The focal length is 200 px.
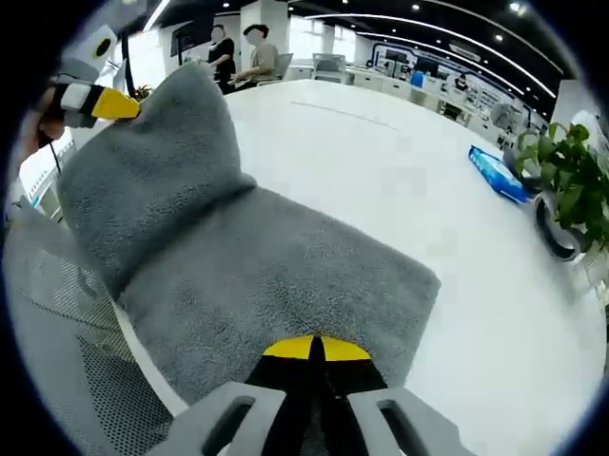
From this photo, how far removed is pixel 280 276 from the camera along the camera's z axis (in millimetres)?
135

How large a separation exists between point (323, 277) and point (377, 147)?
0.896 ft

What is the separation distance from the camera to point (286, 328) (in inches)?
4.51

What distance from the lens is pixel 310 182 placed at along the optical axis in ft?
0.746

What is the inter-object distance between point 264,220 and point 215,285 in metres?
0.070

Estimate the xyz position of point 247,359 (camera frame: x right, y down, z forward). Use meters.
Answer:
(-0.038, 0.069, 0.099)

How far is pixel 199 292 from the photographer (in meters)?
0.120

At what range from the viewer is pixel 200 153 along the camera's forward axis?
0.144 meters

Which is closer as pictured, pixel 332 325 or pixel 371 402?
pixel 371 402

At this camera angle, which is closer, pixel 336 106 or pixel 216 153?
pixel 216 153

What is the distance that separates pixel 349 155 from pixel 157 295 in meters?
0.293

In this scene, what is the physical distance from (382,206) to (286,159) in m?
0.146

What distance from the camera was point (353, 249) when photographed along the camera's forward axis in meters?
0.157

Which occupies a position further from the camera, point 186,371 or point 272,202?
point 272,202

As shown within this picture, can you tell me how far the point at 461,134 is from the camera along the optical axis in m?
0.510

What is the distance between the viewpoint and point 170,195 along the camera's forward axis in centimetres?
13.3

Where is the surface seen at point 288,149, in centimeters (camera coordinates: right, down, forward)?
(-3.7, -14.1, 28.1)

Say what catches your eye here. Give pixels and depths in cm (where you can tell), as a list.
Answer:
- plant (561, 180)
- table (400, 161): 28.1 cm
